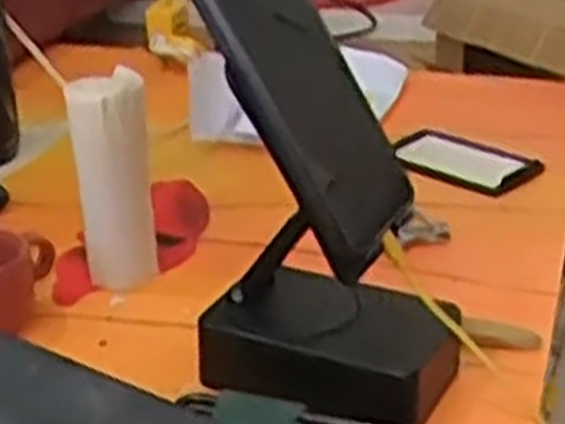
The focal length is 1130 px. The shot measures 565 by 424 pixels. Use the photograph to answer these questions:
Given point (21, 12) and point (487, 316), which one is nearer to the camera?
point (487, 316)

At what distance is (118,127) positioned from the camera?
25.16 inches

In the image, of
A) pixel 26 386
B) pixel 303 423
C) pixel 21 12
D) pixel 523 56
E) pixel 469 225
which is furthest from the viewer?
pixel 21 12

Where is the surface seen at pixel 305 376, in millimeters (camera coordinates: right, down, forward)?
(11, 81, 550)

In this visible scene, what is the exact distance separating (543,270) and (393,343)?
0.178 meters

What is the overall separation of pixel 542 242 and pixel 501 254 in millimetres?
27

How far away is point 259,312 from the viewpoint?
583mm

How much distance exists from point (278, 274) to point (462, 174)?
24.9 centimetres

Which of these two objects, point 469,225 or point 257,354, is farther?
point 469,225

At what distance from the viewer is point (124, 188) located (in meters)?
0.663

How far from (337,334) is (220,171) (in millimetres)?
308

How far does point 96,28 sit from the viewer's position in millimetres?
1451

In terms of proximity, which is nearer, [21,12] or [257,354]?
[257,354]

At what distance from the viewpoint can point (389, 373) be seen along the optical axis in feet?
1.707

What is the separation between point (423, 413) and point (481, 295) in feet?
0.471

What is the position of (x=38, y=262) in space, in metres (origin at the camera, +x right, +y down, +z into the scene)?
(-0.141, 0.029, 0.648)

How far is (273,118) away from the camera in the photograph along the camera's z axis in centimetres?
49.8

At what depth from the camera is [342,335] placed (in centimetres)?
55.4

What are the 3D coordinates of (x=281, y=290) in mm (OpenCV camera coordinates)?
(0, 42, 602)

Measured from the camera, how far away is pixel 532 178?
2.572ft

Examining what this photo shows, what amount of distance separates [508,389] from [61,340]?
246 mm

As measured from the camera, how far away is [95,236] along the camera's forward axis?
26.27 inches

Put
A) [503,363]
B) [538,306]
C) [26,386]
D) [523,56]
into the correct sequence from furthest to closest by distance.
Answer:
1. [523,56]
2. [538,306]
3. [503,363]
4. [26,386]
